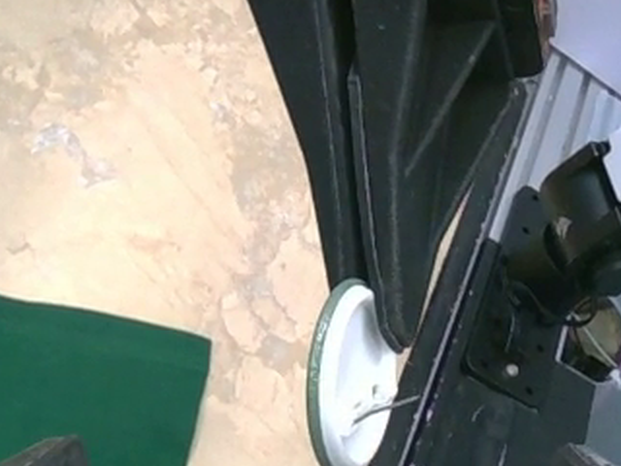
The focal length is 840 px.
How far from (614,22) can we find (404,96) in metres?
0.702

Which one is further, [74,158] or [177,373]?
[74,158]

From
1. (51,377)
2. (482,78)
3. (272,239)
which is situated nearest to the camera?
(482,78)

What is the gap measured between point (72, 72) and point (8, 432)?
263 mm

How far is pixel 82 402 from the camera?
1.575 ft

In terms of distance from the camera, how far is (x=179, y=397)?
0.504 m

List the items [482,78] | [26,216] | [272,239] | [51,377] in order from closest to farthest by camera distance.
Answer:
[482,78]
[51,377]
[26,216]
[272,239]

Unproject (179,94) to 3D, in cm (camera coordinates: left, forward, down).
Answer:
(9.5, 63.2, -10.0)

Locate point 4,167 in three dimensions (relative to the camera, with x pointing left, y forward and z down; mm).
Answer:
(191, 544, -39)

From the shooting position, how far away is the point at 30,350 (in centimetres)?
48.5

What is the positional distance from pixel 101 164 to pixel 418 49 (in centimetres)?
42.4

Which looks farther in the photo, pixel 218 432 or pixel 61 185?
pixel 61 185

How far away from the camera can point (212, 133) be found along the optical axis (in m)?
0.625

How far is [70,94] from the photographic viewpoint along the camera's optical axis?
23.33 inches

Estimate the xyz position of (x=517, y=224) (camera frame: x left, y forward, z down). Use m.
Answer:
(-0.171, 0.687, -0.006)

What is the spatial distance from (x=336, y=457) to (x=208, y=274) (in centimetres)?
40.2

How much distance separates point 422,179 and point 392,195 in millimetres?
19

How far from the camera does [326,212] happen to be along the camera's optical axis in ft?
0.610

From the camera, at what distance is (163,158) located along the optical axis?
1.958 ft

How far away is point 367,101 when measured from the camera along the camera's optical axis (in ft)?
0.588

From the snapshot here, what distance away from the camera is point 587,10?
0.807 metres

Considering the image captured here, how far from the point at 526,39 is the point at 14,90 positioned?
44.2cm
